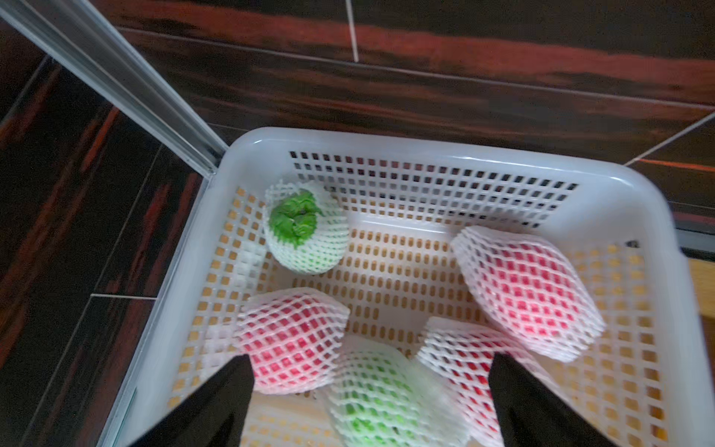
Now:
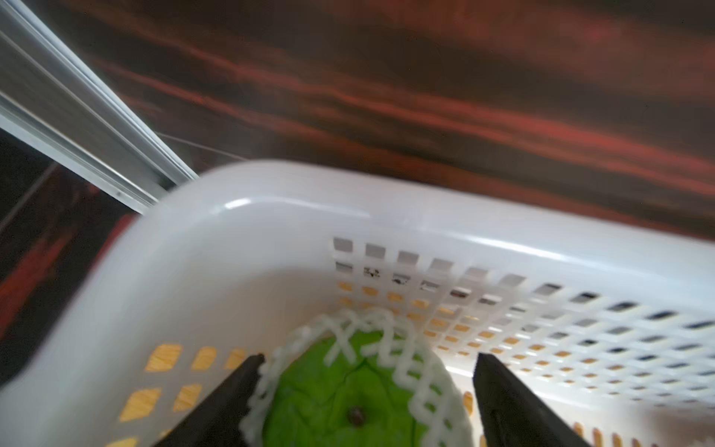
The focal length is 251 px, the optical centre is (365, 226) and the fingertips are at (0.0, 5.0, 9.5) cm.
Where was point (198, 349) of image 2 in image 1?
[250, 194]
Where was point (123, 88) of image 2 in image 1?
[191, 102]
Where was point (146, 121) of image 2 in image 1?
[202, 117]
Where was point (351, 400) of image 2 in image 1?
[301, 209]
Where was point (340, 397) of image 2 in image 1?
[298, 208]
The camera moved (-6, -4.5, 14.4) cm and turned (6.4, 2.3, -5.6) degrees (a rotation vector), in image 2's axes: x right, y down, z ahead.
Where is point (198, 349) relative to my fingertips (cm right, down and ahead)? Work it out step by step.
Same point in image 1: (250, 194)
Lens distortion: small, but non-square pixels can throw off triangulation
Depth by eye ≈ 7.7 cm
Right of the camera ≈ -5.2 cm
Down from the camera ≈ 3.6 cm
From the fingertips = (right, down, depth) - fingertips = (-5.2, 3.6, 7.7) - (0.0, 5.0, 9.5) = (-5.2, -1.4, -1.8) cm
Between the fingers? no
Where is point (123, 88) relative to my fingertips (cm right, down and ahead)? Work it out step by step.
Same point in image 1: (191, 102)
Lens distortion: small
With the camera's turn undone = (191, 102) rotated by (-6.4, -2.3, 5.6) degrees = (197, 116)
Shift in x = 197 - 123 = 74 px
Pixels from centre = 197 - 365 = -168 px
Depth = (focal length · move right - pixels from centre · move ahead) / shift = (251 · (-6) - (-168) · 14.4) / 74 = (-1506 - (-2419.2)) / 74 = 913.2 / 74 = 12.3 cm
Right of the camera ≈ -12.0 cm
Down from the camera ≈ -6.4 cm
From the fingertips = (right, down, depth) - fingertips = (-12.0, -6.4, 12.3) - (0.0, 5.0, 9.5) = (-12.0, -11.4, 2.8) cm
Between the fingers? no
